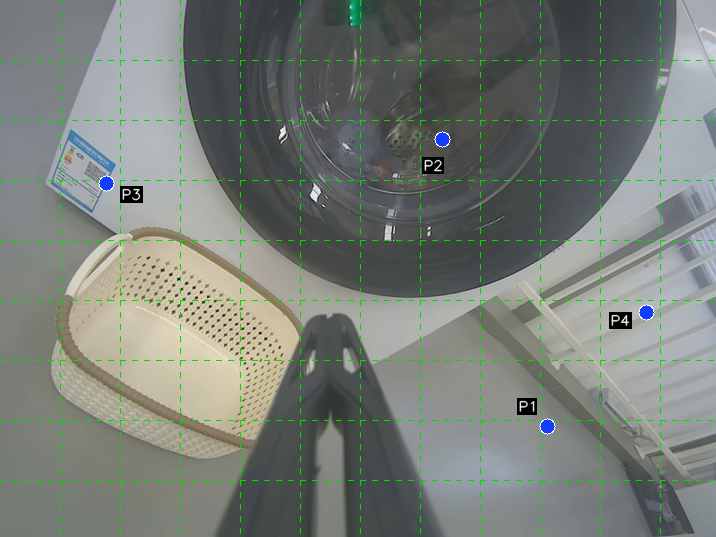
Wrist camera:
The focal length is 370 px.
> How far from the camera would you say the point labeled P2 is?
43.3 centimeters
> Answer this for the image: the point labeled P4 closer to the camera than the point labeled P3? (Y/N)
N
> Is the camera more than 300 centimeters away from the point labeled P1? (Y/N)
N
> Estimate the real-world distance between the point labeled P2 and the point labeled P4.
149.3 centimeters
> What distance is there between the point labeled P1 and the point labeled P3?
158.9 centimeters
